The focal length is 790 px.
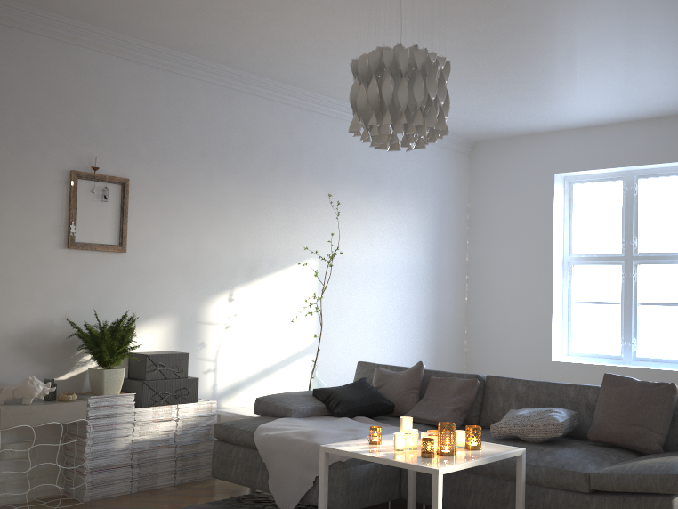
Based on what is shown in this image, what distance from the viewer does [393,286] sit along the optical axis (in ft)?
22.9

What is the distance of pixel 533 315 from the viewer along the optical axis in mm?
7303

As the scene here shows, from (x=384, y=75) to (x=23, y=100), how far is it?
269cm

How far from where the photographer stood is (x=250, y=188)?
5760 millimetres

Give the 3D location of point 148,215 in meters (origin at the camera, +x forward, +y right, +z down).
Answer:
(5.11, -1.23, -0.25)

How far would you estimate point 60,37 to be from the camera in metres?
4.67

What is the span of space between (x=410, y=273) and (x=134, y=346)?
122 inches

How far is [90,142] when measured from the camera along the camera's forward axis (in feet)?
15.8

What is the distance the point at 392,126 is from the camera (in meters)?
2.67

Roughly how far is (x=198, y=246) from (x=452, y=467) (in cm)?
272

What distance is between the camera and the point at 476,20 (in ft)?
14.7

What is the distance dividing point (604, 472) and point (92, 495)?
279 cm

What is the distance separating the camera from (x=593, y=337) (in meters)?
7.16

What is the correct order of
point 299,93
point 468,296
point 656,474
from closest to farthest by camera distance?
point 656,474 → point 299,93 → point 468,296

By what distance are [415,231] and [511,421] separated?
3.14m

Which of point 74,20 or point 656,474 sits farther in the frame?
point 74,20

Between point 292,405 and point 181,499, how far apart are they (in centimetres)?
85

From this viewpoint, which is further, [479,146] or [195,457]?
[479,146]

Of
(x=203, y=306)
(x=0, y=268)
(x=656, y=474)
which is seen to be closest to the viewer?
(x=656, y=474)

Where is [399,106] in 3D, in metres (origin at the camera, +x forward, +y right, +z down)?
(2.66, 0.20, -0.50)

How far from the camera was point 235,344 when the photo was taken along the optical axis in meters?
5.63

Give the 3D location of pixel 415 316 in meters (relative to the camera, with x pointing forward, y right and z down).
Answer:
(7.20, 0.70, 0.57)

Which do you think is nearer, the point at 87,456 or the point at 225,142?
the point at 87,456
